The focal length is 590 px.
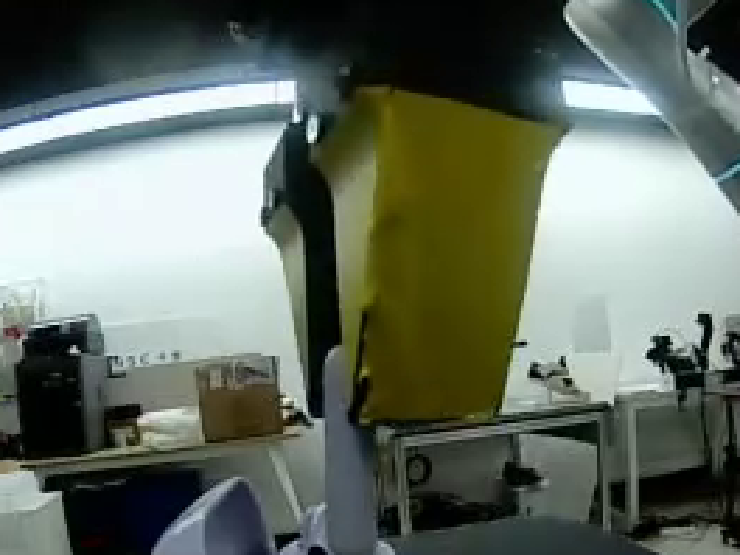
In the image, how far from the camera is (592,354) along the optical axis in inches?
108.88

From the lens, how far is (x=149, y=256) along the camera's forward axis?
3.101 metres

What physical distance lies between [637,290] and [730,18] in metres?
2.068

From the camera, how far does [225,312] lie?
306.4 cm

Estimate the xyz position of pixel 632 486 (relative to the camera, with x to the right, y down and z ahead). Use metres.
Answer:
(1.380, 1.015, 2.721)

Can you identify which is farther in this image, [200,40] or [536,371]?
[200,40]

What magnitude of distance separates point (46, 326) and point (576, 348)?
8.817ft

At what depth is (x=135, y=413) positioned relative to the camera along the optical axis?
267.2 cm

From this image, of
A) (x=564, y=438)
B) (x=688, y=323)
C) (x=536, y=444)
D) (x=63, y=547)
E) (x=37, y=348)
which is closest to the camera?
(x=63, y=547)

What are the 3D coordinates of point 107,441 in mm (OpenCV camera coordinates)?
(-1269, 744, 2576)

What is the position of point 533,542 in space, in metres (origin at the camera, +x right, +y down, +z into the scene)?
(0.186, 0.285, 0.591)

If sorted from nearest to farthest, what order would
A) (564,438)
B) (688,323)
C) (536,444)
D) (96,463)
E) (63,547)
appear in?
1. (63,547)
2. (96,463)
3. (564,438)
4. (536,444)
5. (688,323)

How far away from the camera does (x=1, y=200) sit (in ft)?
10.170

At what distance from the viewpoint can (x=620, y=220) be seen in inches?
135.94

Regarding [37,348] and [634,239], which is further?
[634,239]

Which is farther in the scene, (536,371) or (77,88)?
(77,88)

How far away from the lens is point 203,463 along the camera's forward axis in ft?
9.172

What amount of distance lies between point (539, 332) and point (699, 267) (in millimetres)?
1286

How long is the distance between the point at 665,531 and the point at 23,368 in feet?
10.984

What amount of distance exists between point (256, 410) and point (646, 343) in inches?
90.78

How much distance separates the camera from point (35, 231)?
3.072 metres

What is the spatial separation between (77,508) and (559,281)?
281.7 centimetres

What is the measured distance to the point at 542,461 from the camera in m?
2.922
